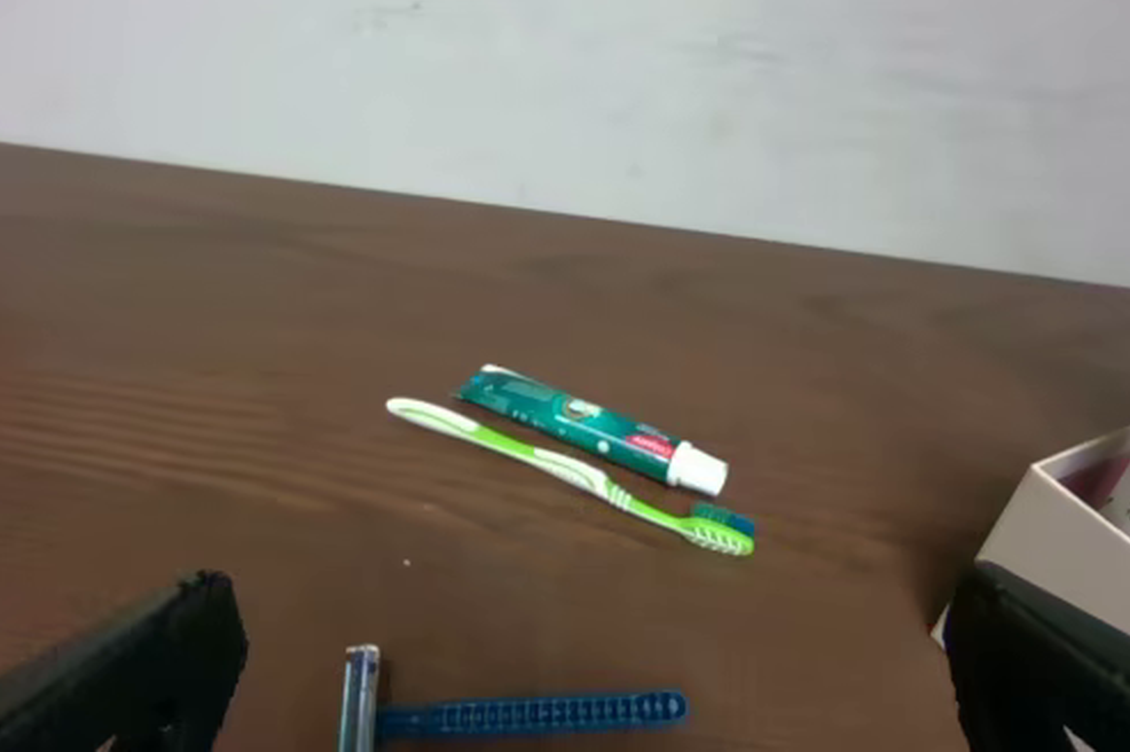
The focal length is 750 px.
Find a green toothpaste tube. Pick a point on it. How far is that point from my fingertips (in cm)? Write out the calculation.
Where the fingertips would meet: pixel (569, 605), depth ≈ 9.5 cm
Green toothpaste tube: pixel (620, 439), depth ≈ 35.3 cm
Ahead = object depth - fingertip depth = 35.3 - 9.5 = 25.8 cm
Right of the fingertips ≈ 2.1 cm
Down from the fingertips ≈ 1.2 cm
Total distance = √(ahead² + right² + down²) = √(25.8² + 2.1² + 1.2²) = 25.9 cm
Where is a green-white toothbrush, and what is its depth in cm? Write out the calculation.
Position in the image: (716, 530)
Edges: (390, 411), (752, 542)
Size in pixels = √((752 - 390)² + (542 - 411)²) = 385 px
Real size ≈ 18.2 cm
Distance from the camera = focal length · real size / size in pixels = 750 · 18.2 / 385 = 35.5 cm
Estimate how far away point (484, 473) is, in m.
0.35
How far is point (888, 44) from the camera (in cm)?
53.3
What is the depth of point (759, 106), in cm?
56.2
